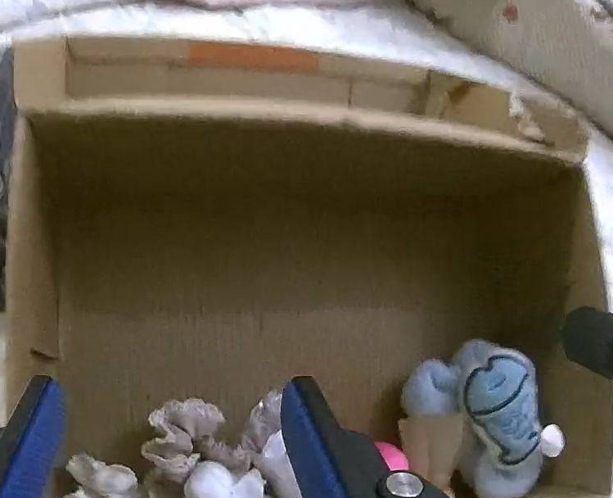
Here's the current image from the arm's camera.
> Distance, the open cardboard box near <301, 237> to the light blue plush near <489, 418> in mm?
148 millimeters
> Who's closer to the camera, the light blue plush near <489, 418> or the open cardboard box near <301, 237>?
The light blue plush
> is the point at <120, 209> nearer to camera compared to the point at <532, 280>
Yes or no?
Yes
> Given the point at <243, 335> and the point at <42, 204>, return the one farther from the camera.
The point at <243, 335>
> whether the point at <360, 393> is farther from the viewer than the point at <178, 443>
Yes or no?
Yes
